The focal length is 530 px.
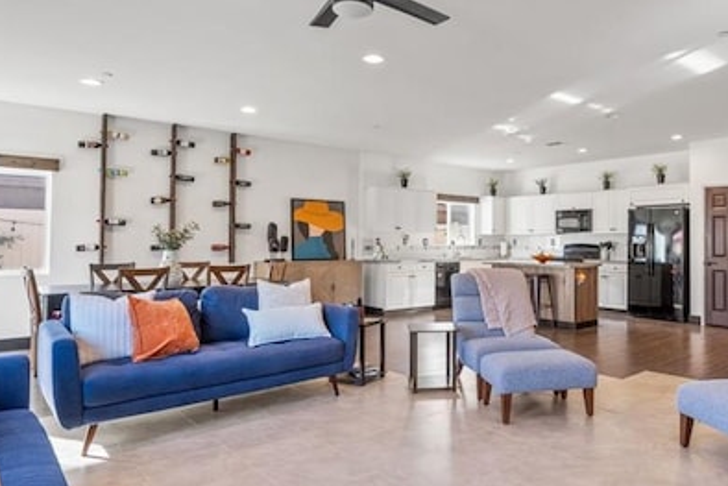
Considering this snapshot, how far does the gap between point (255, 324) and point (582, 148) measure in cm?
612

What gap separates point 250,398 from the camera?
4.13 metres

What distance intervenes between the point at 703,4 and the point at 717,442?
2.67 meters

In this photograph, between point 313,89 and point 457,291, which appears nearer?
point 457,291

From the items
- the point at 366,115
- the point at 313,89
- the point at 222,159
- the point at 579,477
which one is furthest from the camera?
the point at 222,159

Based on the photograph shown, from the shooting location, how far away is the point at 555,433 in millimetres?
3059

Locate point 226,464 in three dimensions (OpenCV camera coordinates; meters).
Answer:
(-0.70, 1.18, 2.89)

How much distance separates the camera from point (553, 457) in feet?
8.88

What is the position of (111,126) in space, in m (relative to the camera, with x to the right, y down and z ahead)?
(-2.83, -1.31, 6.82)

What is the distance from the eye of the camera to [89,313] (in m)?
3.46

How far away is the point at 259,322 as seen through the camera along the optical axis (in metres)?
3.93

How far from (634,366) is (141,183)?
19.6ft

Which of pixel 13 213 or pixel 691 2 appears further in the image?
pixel 13 213

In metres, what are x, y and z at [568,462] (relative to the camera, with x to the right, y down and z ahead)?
(1.08, 1.16, 2.62)

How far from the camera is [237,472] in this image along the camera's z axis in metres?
2.79

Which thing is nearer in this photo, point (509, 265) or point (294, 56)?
point (294, 56)

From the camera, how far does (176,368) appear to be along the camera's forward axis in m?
3.36

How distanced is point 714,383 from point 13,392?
3478 millimetres

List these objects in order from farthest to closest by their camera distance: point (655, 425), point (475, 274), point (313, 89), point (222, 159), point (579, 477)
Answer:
1. point (222, 159)
2. point (313, 89)
3. point (475, 274)
4. point (655, 425)
5. point (579, 477)

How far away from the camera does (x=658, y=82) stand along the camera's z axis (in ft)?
15.2

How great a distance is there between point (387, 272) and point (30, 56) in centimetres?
520

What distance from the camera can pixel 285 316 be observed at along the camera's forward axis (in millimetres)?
3982

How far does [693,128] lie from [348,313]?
17.1ft
